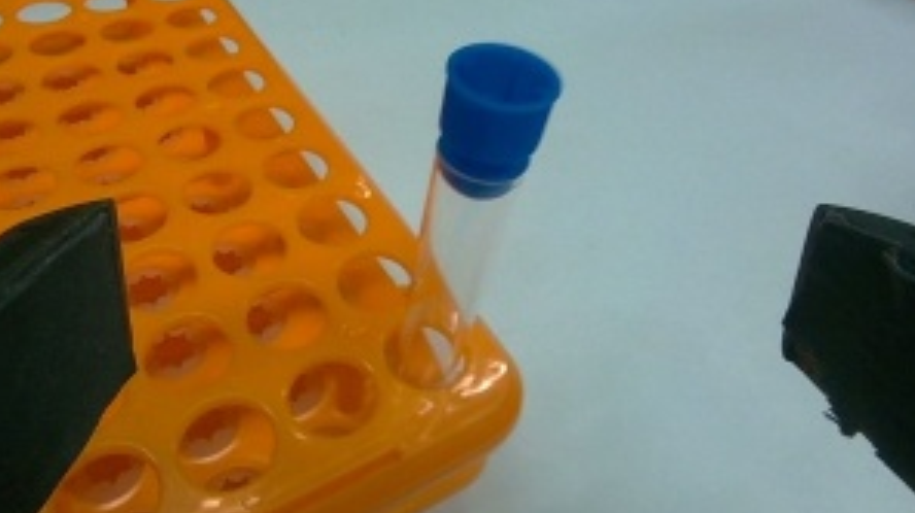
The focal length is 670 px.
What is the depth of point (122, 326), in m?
0.08
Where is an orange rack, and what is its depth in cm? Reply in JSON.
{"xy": [57, 81], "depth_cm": 21.2}
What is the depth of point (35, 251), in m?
0.07
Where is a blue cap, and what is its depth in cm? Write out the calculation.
Pixel: (505, 84)
Edges: (488, 179), (509, 48)
Size in pixels = √((509 - 488)² + (179 - 48)²) = 133 px
Physical size ≈ 1.9 cm
Depth = focal length · physical size / size in pixels = 670 · 1.9 / 133 = 9.6 cm
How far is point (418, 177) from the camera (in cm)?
26.1
